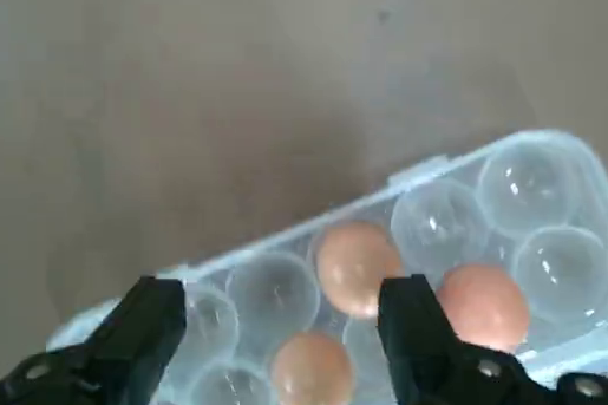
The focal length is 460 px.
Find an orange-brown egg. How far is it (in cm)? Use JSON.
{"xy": [312, 367], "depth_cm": 22.8}
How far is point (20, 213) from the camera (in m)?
0.274
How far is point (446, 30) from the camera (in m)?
0.254
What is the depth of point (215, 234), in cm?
26.9
